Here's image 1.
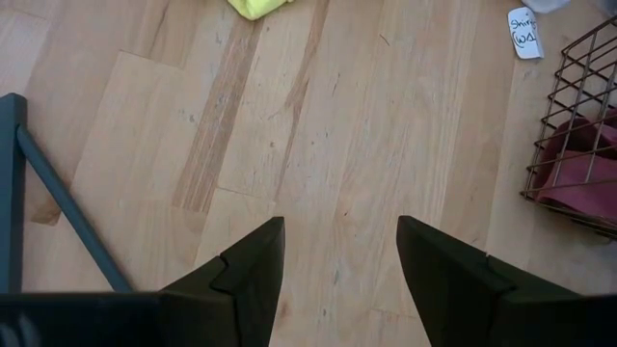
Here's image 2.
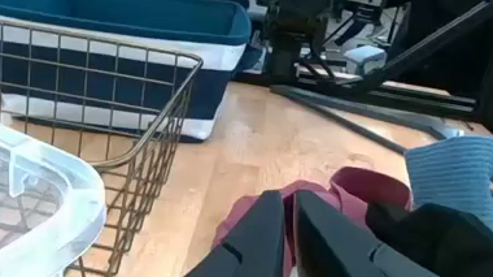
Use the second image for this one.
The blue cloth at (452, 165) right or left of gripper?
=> right
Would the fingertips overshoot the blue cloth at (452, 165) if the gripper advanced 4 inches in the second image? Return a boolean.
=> False
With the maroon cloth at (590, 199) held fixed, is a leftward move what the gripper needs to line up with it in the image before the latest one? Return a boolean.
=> False
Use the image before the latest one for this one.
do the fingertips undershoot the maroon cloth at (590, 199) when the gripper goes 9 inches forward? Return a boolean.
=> False
